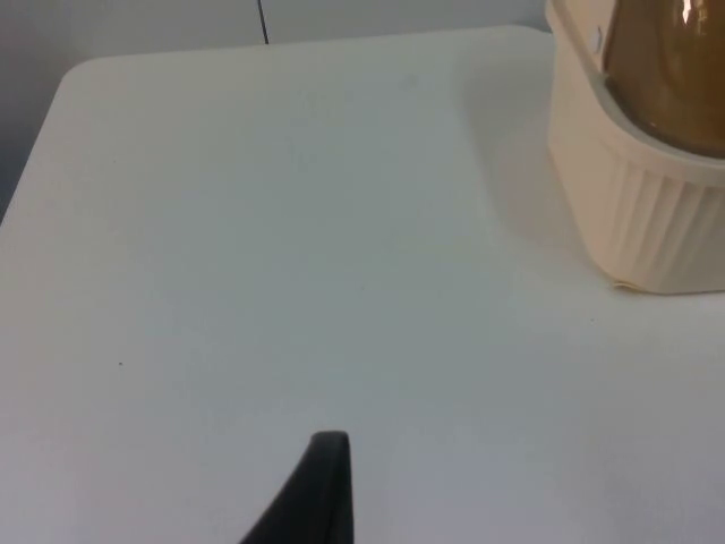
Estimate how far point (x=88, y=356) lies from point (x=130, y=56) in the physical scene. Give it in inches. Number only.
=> 15.7
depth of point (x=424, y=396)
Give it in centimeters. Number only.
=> 43.7
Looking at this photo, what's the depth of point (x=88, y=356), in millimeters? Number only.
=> 472
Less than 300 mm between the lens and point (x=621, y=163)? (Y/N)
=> N
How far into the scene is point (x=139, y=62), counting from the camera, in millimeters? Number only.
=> 733
